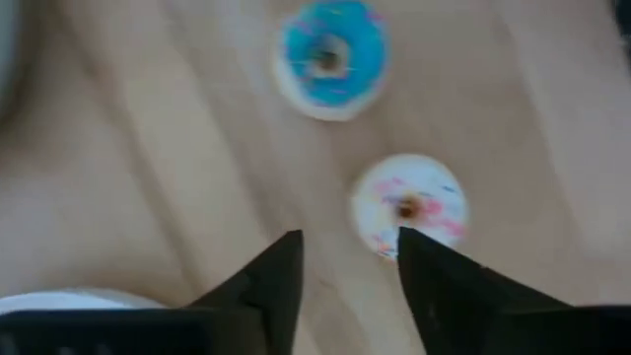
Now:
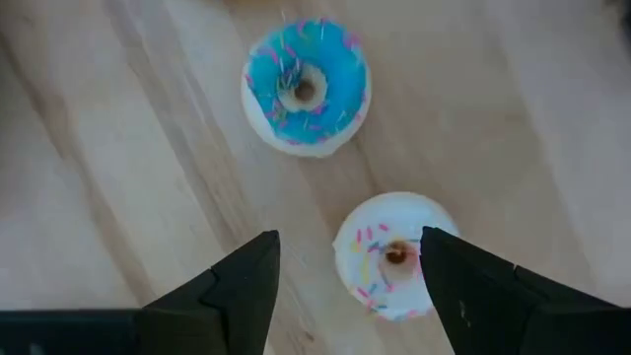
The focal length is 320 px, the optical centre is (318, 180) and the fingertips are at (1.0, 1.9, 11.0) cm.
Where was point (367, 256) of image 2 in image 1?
[379, 208]
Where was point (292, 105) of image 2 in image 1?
[319, 72]
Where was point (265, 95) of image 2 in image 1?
[295, 62]
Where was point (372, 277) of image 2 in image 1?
[383, 226]
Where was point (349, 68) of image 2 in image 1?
[371, 41]
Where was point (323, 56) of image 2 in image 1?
[349, 29]
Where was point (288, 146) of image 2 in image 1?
[314, 108]
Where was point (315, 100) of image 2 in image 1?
[339, 68]
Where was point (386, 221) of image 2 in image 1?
[398, 178]
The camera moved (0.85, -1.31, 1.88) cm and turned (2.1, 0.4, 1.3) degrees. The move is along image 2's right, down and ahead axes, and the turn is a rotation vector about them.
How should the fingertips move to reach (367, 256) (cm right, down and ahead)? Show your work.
In image 1: (379, 208)
Lens distortion: small
Corrected for the turn = (379, 208) rotated by (-2.1, -0.4, -1.3) degrees = (378, 218)
Parallax in y = 218 - 256 = -38 px
Pixels from centre = 218 - 180 = 38 px
Depth = (focal length × move down - pixels from centre × move ahead) / parallax = (320 × (-1.31) - 38 × 1.88) / (-38) = (-419.2 - 71.44) / (-38) = -490.64 / (-38) = 12.9 cm
Right of the camera = (x - centre x) × depth / focal length = (367 - 318) × 12.9 / 320 = 2.0 cm
Down from the camera = (y - centre y) × depth / focal length = (256 - 180) × 12.9 / 320 = 3.1 cm
Offset = (right, down, depth) - fingertips = (2.0, 3.1, 12.9) - (1.0, 1.9, 11.0) = (1.0, 1.2, 1.9) cm
Between the fingers? maybe
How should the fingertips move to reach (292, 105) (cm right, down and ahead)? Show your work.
In image 1: (319, 72)
Lens distortion: small
Corrected for the turn = (319, 72) rotated by (-2.1, -0.4, -1.3) degrees = (314, 85)
Parallax in x = 314 - 292 = 22 px
Pixels from centre = 314 - 318 = -4 px
Depth = (focal length × move right - pixels from centre × move ahead) / parallax = (320 × 0.85 - (-4) × 1.88) / 22 = (272 - (-7.52)) / 22 = 279.52 / 22 = 12.7 cm
Right of the camera = (x - centre x) × depth / focal length = (292 - 318) × 12.7 / 320 = -1.0 cm
Down from the camera = (y - centre y) × depth / focal length = (105 - 180) × 12.7 / 320 = -3.0 cm
Offset = (right, down, depth) - fingertips = (-1.0, -3.0, 12.7) - (1.0, 1.9, 11.0) = (-2.0, -4.9, 1.7) cm
Between the fingers? no
